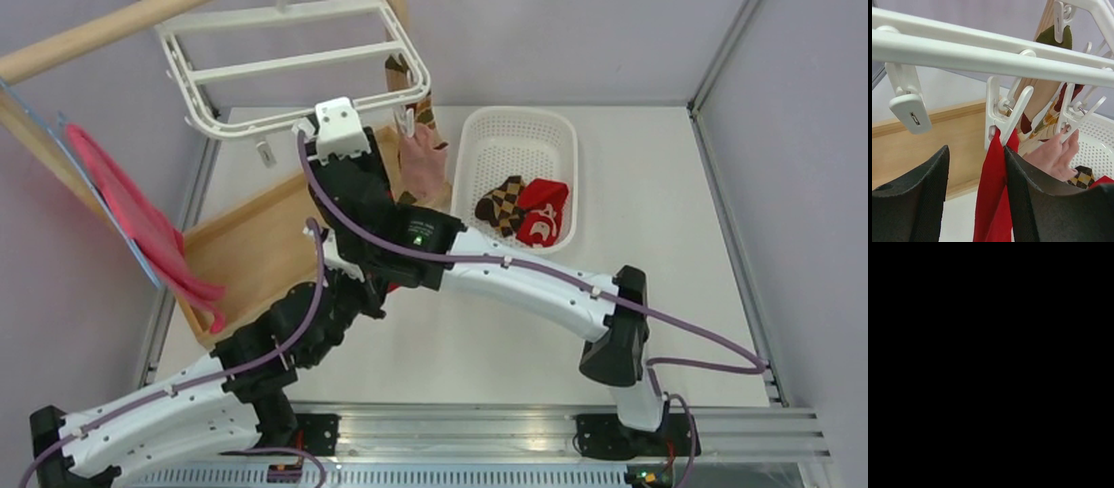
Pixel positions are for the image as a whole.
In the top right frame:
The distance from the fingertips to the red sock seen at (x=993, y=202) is 0.040 meters.
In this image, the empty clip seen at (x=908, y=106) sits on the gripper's left.
